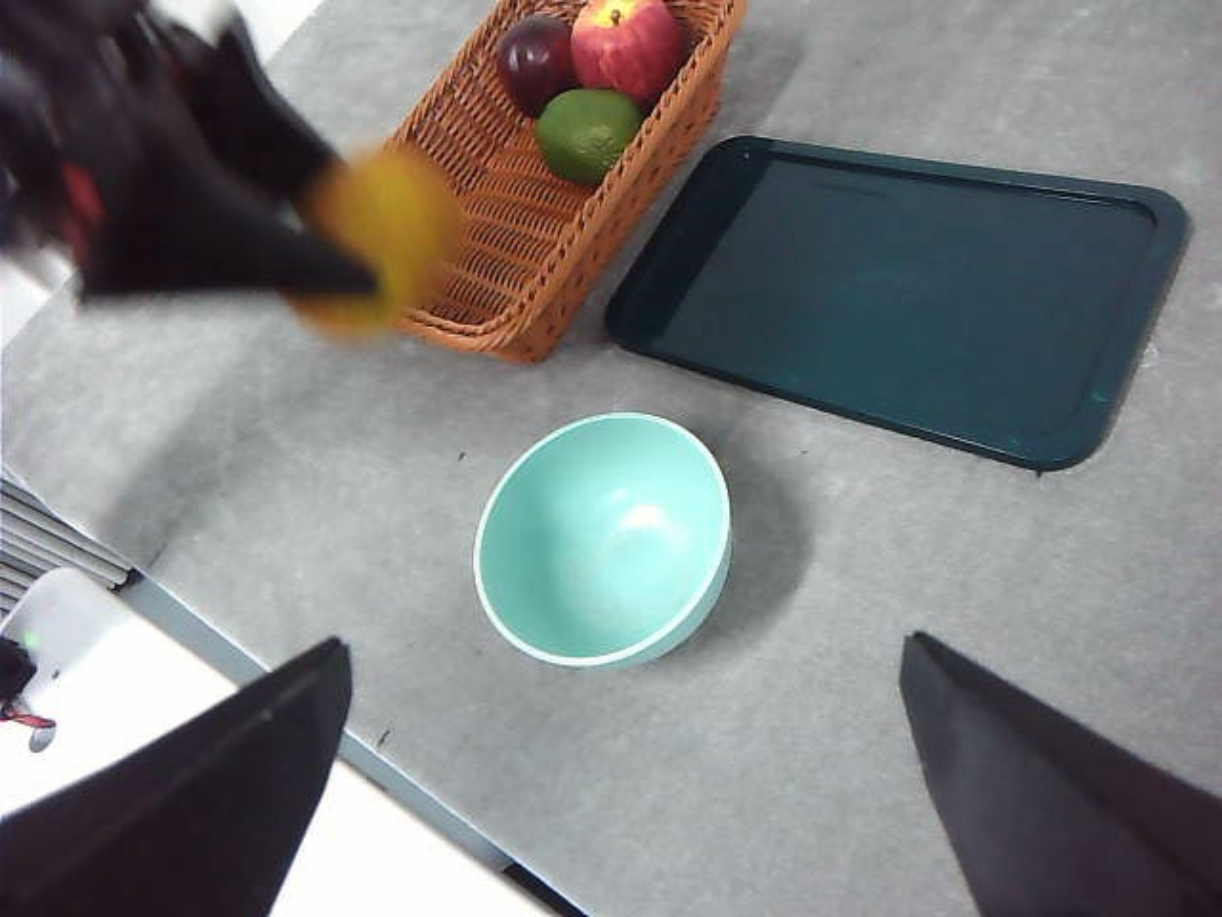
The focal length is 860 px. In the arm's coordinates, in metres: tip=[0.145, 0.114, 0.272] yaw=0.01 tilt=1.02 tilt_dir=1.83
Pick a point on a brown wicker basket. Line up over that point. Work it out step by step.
Brown wicker basket: pixel (537, 291)
Spot straight below the gripper: (881, 901)
Error right in the image: about -0.121 m
Error up in the image: about 0.282 m
Image right, in the arm's axes = (cos(yaw), sin(yaw)) = (cos(0.01), sin(0.01)) = (1.000, 0.010)
Image up, in the arm's axes = (-sin(yaw), cos(yaw)) = (-0.010, 1.000)
Move = error right * image right + error up * image up = -0.121 * (1.000, 0.010) + 0.282 * (-0.010, 1.000) = (-0.124, 0.281) m
Goal = tip + move = (0.145, 0.114) + (-0.124, 0.281) = (0.021, 0.395) m
Length of the move = sqrt((-0.124)^2 + 0.281^2) = 0.307 m
Lined up already (within 0.02 m)? 0.307 >= 0.02, so no
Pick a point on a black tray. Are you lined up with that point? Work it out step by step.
Black tray: pixel (965, 306)
Spot straight below the gripper: (881, 901)
Error right in the image: about 0.084 m
Error up in the image: about 0.258 m
Image right, in the arm's axes = (cos(yaw), sin(yaw)) = (cos(0.01), sin(0.01)) = (1.000, 0.010)
Image up, in the arm's axes = (-sin(yaw), cos(yaw)) = (-0.010, 1.000)
Move = error right * image right + error up * image up = 0.084 * (1.000, 0.010) + 0.258 * (-0.010, 1.000) = (0.081, 0.259) m
Goal = tip + move = (0.145, 0.114) + (0.081, 0.259) = (0.226, 0.373) m
Length of the move = sqrt(0.081^2 + 0.259^2) = 0.271 m
Lined up (within 0.02 m)? 0.271 >= 0.02, so no
